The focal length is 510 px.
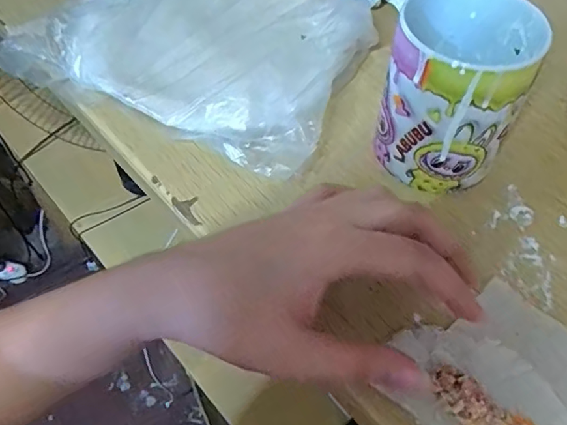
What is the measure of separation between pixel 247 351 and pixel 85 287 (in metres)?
0.090

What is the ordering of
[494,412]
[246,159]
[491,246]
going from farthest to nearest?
[246,159] > [491,246] > [494,412]

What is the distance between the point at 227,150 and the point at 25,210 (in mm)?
1271

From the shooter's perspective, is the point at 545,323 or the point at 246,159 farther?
the point at 246,159

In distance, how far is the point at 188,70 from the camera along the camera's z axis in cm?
36.1

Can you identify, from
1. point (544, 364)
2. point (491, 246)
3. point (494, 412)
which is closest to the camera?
point (494, 412)

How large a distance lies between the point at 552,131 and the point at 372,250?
215 mm

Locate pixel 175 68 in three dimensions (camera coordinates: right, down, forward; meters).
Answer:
(-0.075, -0.101, 0.363)

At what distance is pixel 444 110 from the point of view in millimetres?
273

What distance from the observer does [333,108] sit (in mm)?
368

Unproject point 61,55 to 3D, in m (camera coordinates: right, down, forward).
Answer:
(-0.163, -0.114, 0.381)

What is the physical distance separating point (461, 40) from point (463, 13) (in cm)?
1.9

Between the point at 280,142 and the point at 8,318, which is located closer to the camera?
the point at 8,318

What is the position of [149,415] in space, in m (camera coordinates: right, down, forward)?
(-0.323, 0.491, 1.210)

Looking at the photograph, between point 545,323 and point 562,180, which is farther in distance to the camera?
point 562,180

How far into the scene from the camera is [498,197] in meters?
0.321

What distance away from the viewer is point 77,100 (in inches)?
14.79

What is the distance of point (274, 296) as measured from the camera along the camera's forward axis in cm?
22.6

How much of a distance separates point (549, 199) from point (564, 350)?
106mm

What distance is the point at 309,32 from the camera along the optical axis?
1.220 feet

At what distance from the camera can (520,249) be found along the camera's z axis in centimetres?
29.6

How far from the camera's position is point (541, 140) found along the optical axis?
354 millimetres

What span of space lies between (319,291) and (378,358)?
4.0 centimetres
